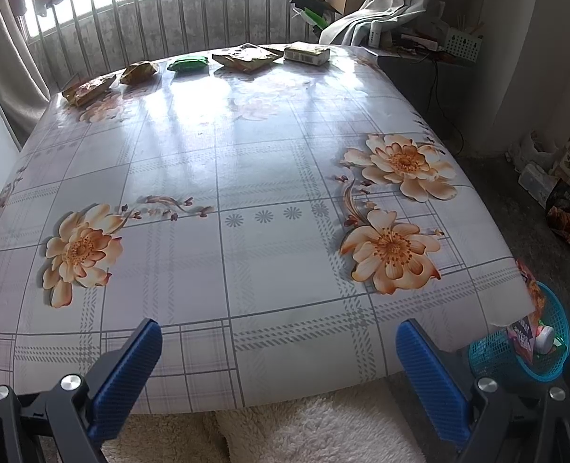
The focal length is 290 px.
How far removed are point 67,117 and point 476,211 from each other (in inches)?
25.10

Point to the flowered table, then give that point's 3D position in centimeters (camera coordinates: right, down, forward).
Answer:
[257,172], at (-2.7, -5.8, 27.8)

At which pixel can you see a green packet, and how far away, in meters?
[187,63], 0.446 meters

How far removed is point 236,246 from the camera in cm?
22.4

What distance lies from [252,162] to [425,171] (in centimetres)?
19.2

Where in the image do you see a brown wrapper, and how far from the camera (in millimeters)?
(89,89), 415 millimeters

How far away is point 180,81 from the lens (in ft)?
1.396

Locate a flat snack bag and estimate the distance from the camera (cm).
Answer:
[246, 56], 44.7 cm

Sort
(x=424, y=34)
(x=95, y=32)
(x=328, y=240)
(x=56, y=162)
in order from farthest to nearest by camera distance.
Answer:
(x=95, y=32) > (x=424, y=34) > (x=56, y=162) > (x=328, y=240)

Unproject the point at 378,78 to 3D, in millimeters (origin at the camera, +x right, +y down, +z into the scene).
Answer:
(169, -276, 450)

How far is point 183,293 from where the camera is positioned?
197 millimetres

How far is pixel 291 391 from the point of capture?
16.7 centimetres

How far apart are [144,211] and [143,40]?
6.975ft

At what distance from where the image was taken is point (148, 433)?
0.161 metres

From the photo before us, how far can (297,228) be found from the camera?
23.7cm

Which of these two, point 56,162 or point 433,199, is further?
point 56,162

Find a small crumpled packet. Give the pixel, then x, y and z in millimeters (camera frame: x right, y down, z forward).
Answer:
(140, 71), at (-265, -301, 430)

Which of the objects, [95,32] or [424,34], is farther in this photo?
[95,32]

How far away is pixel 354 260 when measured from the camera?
21.9 cm

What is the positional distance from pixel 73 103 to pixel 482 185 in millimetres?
1389

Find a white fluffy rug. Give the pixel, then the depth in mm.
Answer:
[276, 455], 152 mm

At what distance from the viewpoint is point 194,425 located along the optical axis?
0.189 metres

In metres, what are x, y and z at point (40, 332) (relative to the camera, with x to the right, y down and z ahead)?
(-0.203, 0.082, 0.165)
